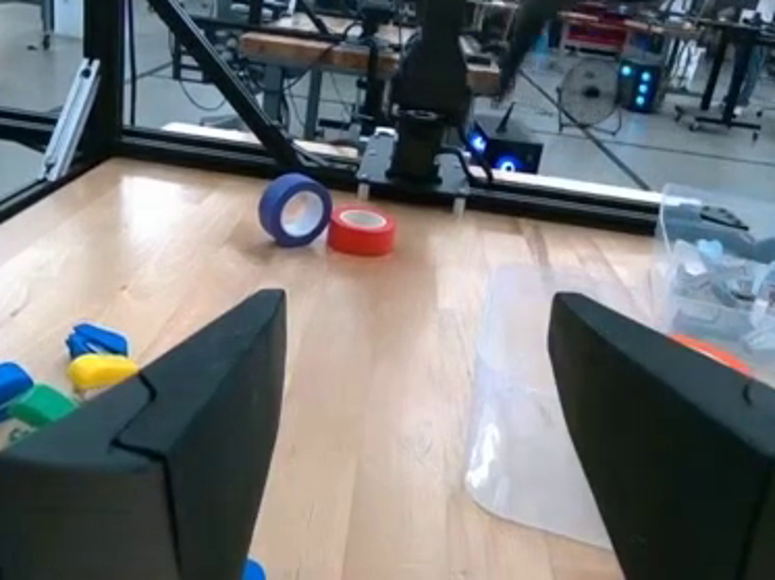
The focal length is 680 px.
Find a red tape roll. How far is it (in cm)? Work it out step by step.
Pixel: (362, 229)
Edge pixels: (329, 230), (395, 230)
Apparent size = 395 - 329 = 66 px
Physical size ~ 6.0 cm
Distance = focal length * physical size / apparent size = 680 * 6.0 / 66 = 61.8 cm
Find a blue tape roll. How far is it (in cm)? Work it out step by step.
Pixel: (298, 227)
Edge pixels: (269, 185), (319, 235)
Apparent size = sqrt((319 - 269)**2 + (235 - 185)**2) = 71 px
Physical size ~ 6.2 cm
Distance = focal length * physical size / apparent size = 680 * 6.2 / 71 = 59.4 cm
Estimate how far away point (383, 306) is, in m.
0.519
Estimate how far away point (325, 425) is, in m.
0.380
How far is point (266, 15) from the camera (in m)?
1.909
